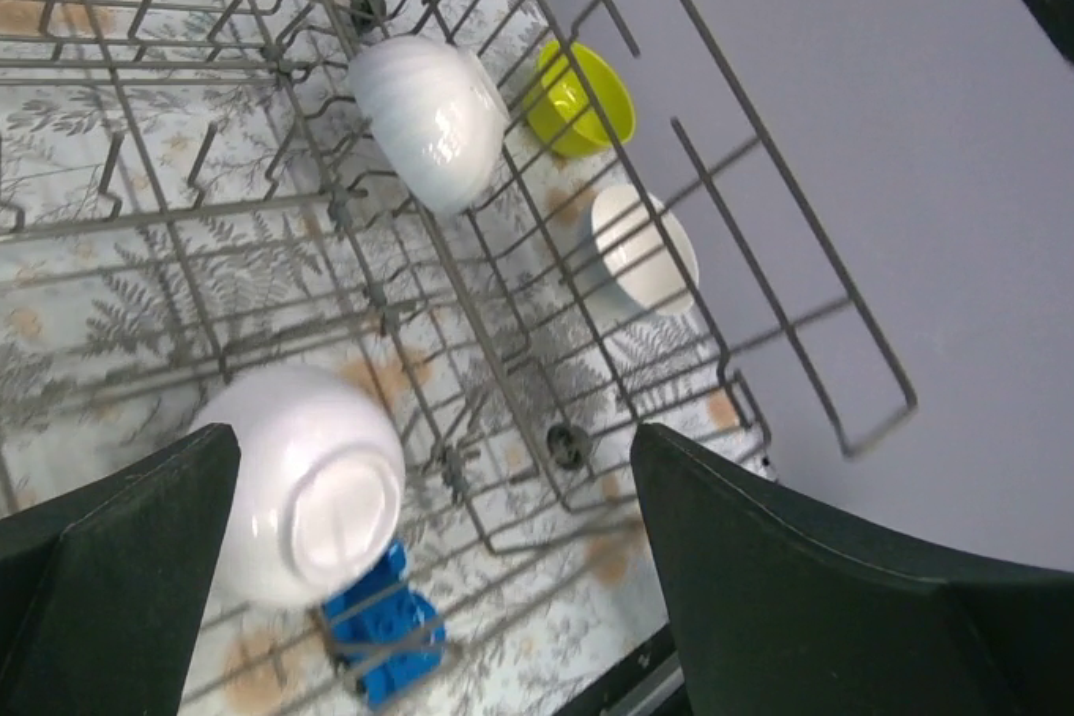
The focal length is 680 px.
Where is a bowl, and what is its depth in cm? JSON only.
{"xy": [317, 502], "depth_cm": 27.5}
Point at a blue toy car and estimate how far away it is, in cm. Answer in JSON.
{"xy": [401, 612], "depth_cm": 36.6}
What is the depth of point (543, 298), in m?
0.56
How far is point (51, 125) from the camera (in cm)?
39.6
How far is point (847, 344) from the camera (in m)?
0.63
